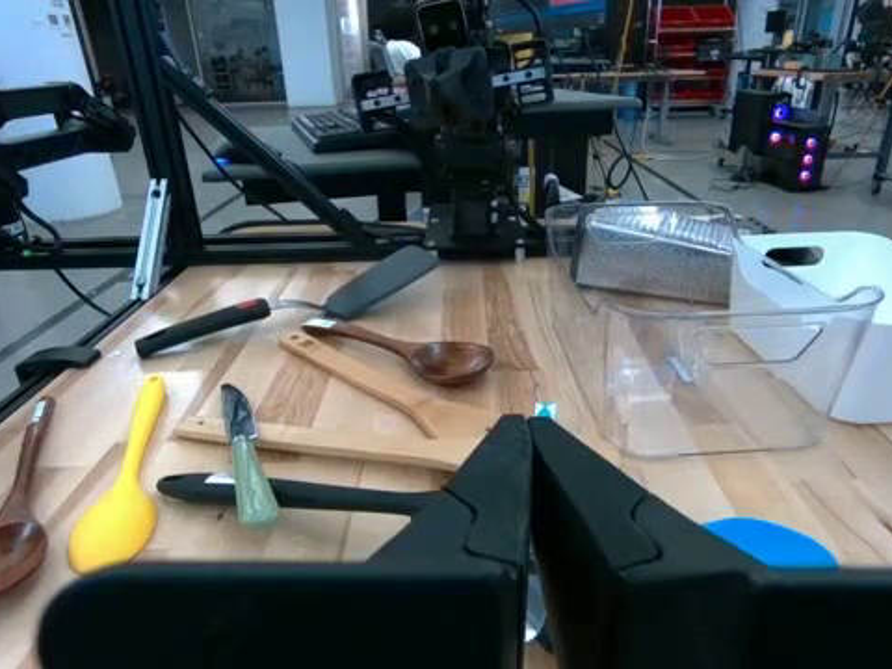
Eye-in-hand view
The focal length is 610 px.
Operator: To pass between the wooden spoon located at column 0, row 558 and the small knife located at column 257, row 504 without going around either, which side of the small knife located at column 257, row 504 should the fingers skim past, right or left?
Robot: left
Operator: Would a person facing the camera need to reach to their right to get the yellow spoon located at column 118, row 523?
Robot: yes
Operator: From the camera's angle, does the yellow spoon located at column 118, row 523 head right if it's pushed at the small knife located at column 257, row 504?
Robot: yes
